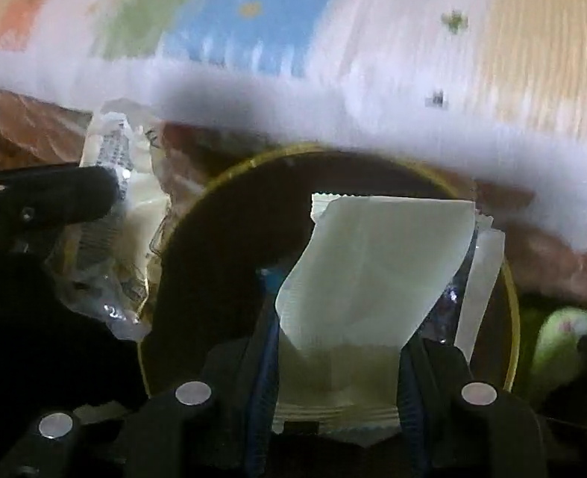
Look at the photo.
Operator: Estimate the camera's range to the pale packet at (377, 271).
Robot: 11.5 cm
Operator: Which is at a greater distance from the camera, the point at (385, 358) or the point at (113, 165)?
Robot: The point at (113, 165)
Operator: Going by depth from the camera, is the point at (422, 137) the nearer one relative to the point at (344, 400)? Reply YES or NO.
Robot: NO
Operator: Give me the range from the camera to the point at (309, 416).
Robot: 11.5 cm
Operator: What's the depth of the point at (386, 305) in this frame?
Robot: 11.2 cm
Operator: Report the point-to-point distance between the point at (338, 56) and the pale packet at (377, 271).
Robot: 19.1 cm
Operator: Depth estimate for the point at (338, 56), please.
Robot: 26.4 cm
